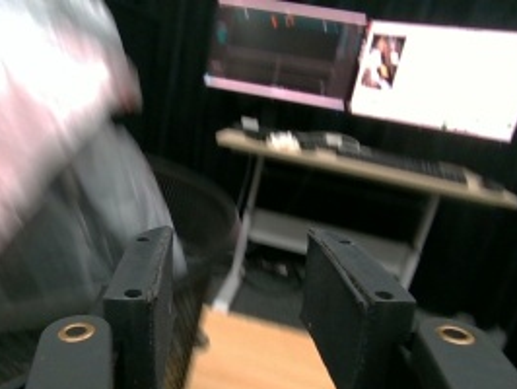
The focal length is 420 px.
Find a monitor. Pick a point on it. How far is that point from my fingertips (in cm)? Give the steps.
Where the fingertips would meet: pixel (236, 257), depth: about 11.2 cm
Monitor: pixel (284, 45), depth: about 169.1 cm
Forward = object depth - fingertip depth = 169.1 - 11.2 = 157.9 cm
Right of the fingertips: about 31.8 cm
Down from the fingertips: about -75.9 cm
Distance = sqrt(forward^2 + right^2 + down^2) = sqrt(157.9^2 + 31.8^2 + (-75.9)^2) = 178.1 cm
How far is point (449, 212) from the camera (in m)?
1.891
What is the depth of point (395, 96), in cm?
162.8
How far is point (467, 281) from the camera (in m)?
1.966
